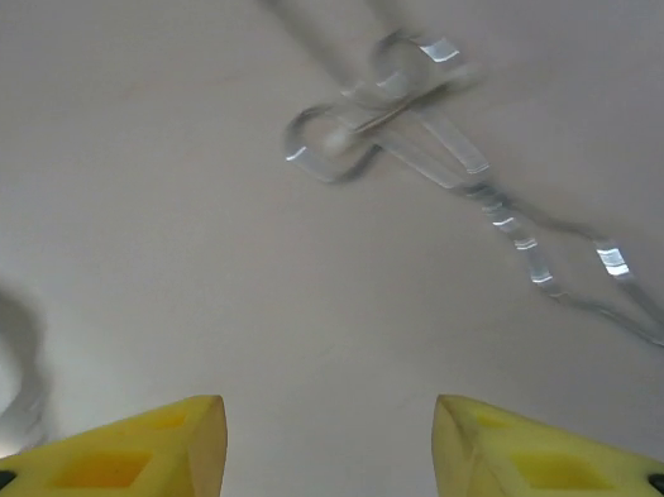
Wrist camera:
The spot at (80, 290) sits 24 cm from the camera.
Looking through the camera, the spot at (399, 258) is about 24 cm away.
A string stretched from the spot at (119, 271) to the spot at (586, 254) would measure 23 cm.
The photo places the spot at (586, 254) at a depth of 24 cm.
The spot at (272, 215) appears at a camera distance of 25 cm.
Measured from the camera, the spot at (363, 323) is 23 cm away.
The spot at (165, 329) appears at a camera distance of 23 cm.
The distance separating the spot at (399, 258) and the spot at (363, 323) is roughly 4 cm.
